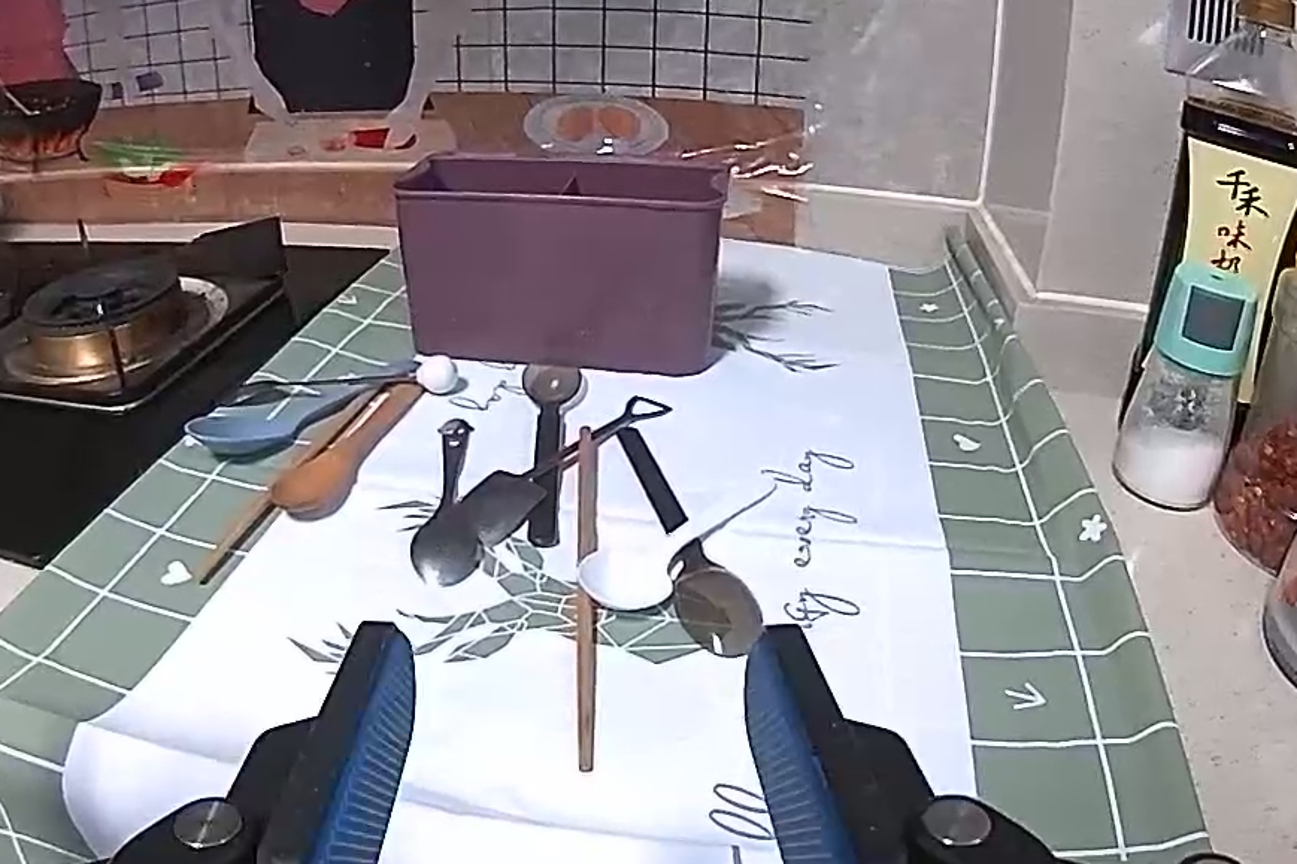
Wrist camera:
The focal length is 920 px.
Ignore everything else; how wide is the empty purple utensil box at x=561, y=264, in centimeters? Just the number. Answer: 18.4
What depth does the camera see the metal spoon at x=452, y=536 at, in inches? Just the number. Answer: 15.4
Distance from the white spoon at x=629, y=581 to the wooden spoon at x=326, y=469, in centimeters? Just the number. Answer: 16.1
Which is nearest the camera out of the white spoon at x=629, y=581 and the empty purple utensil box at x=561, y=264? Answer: white spoon
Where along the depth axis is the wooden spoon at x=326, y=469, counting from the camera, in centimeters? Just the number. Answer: 42.8
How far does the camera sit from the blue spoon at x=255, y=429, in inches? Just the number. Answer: 18.5
